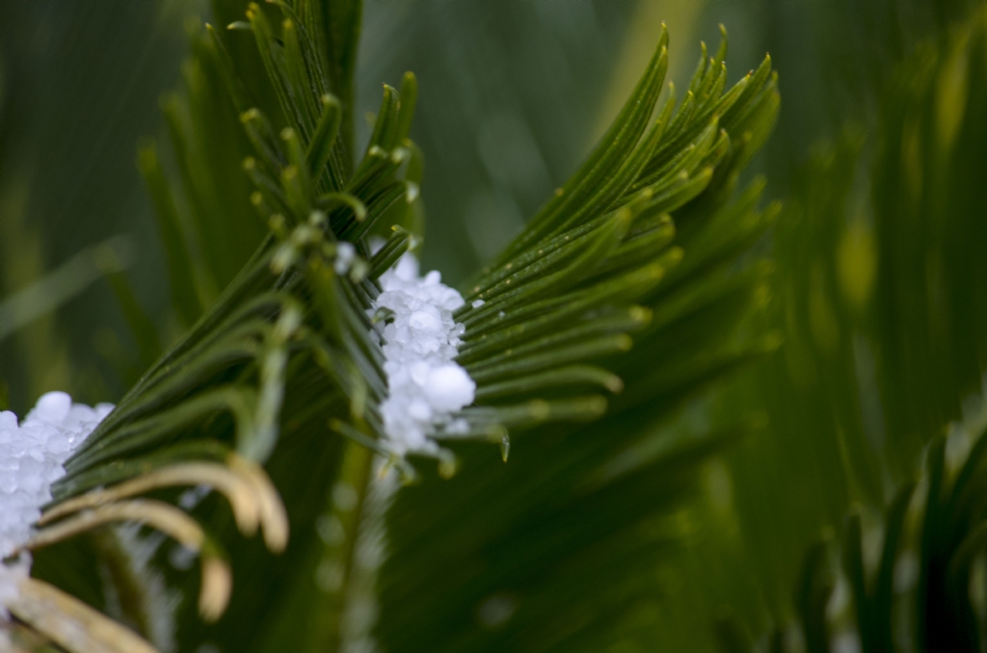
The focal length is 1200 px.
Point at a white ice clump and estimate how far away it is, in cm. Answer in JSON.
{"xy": [420, 358], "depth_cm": 31.7}
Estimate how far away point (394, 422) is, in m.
0.301
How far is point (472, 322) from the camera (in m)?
0.336
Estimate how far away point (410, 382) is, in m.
0.309
